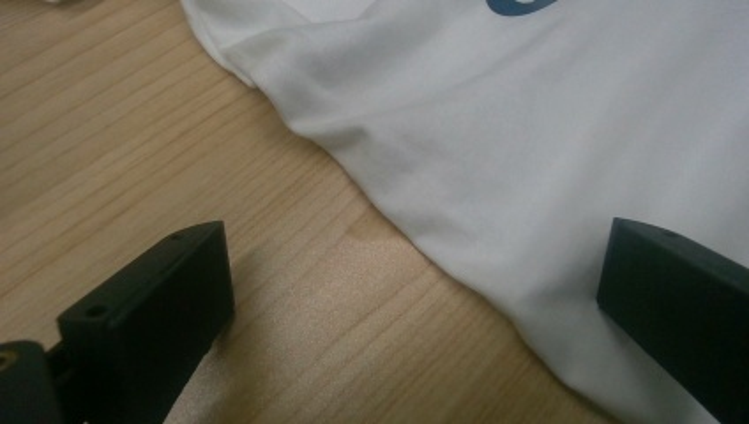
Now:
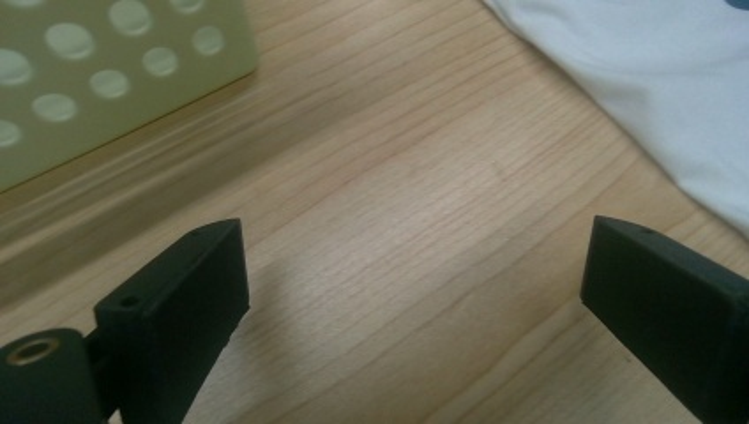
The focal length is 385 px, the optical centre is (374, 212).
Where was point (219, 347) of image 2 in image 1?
on the gripper
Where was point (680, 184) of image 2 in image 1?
[414, 241]
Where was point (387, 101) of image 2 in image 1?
[75, 179]
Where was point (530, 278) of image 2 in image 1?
[212, 390]
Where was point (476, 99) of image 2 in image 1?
[183, 162]
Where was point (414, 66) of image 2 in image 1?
[117, 129]
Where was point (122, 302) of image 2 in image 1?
on the gripper
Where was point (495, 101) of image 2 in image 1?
[207, 161]
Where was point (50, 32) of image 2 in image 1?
out of view
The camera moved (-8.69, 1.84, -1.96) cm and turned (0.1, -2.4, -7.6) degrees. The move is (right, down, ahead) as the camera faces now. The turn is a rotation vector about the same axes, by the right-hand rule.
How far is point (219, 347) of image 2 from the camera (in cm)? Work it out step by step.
Same point in image 1: it moves with the camera, so can't triangulate
Depth ≈ 7.7 cm
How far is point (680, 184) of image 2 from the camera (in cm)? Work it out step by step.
Same point in image 1: (414, 241)
Lens distortion: small
Without the rotation = (414, 241) rotated by (-0.1, 2.4, 7.6) degrees = (426, 248)
Parallax in x = 426 - 680 = -254 px
Pixels from centre = 426 - 374 = 52 px
Depth = (focal length · move right - pixels from centre · move ahead) / parallax = (385 · (-8.69) - 52 · (-1.96)) / (-254) = (-3345.65 - (-101.92)) / (-254) = -3243.73 / (-254) = 12.8 cm
